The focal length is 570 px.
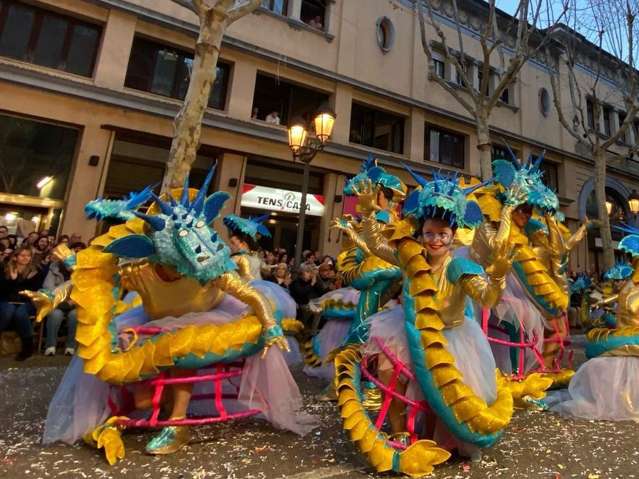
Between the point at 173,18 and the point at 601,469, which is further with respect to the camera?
the point at 173,18

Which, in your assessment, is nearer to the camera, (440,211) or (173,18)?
(440,211)

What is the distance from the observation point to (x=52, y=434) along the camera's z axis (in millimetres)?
4163

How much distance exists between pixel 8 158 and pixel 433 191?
11090 millimetres

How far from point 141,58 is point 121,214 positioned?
11.0 meters

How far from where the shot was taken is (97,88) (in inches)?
502

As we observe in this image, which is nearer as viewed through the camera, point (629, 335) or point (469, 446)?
point (469, 446)

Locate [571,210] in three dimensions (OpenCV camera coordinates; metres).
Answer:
(9.78, -1.04, 20.72)

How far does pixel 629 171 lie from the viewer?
22.8 m

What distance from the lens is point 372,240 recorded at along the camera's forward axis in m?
4.20

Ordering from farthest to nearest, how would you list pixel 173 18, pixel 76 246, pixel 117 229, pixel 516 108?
pixel 516 108 → pixel 173 18 → pixel 76 246 → pixel 117 229

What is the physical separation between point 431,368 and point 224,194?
165 centimetres

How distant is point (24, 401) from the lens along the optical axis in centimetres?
564

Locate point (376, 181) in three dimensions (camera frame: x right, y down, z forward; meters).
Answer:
(0.73, -0.73, 7.00)

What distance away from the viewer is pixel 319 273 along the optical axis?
10.9 meters

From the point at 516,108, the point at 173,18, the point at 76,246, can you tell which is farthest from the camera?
the point at 516,108

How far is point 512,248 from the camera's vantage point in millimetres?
3357

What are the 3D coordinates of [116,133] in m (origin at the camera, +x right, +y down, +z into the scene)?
(-4.22, -2.42, 13.30)

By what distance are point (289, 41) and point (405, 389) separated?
1349cm

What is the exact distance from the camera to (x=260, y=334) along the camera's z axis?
13.6 ft

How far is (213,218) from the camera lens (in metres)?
4.59

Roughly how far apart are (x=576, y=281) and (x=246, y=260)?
819cm

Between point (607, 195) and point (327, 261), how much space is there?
16694 mm
